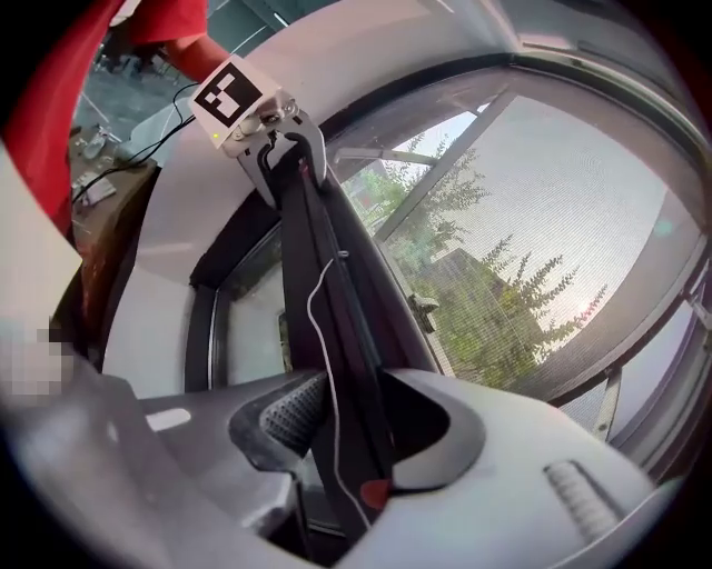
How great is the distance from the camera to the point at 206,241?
1.465 feet

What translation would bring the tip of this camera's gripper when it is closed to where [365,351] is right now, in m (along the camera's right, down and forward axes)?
(0.015, -0.008, 0.002)

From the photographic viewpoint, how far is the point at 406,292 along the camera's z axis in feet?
1.636

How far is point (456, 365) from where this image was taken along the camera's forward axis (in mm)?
378

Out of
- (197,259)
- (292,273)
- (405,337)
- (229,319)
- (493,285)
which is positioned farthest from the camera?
(229,319)

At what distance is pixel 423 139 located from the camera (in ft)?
1.274

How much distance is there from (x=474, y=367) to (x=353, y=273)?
42.6 cm

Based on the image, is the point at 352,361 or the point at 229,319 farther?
the point at 229,319

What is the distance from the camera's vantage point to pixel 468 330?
37.5cm

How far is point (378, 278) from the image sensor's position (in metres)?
0.121

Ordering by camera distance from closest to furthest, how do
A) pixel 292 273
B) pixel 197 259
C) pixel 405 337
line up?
1. pixel 405 337
2. pixel 292 273
3. pixel 197 259

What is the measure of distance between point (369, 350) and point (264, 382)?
0.067 metres

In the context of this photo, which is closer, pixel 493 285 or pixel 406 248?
pixel 493 285

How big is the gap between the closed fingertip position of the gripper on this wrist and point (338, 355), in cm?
1.1

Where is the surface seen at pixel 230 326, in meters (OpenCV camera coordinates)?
(-0.512, 0.175, 0.608)

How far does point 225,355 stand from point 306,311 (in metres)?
0.640

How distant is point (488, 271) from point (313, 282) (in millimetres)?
425

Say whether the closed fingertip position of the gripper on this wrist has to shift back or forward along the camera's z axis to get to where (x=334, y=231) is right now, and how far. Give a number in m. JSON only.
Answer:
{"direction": "forward", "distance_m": 0.047}

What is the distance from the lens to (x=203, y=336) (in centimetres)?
50.2

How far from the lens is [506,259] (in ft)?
1.057

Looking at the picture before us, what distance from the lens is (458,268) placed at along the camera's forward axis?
1.368 ft

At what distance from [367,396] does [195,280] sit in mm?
803

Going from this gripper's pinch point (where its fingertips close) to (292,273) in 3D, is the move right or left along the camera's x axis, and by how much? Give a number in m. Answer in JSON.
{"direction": "left", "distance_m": 0.057}

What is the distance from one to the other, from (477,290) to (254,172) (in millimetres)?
509

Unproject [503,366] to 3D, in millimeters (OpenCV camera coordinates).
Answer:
(348, 191, 296)

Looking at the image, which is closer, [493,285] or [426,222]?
[493,285]

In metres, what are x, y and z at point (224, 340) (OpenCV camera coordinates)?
(-0.508, 0.222, 0.555)
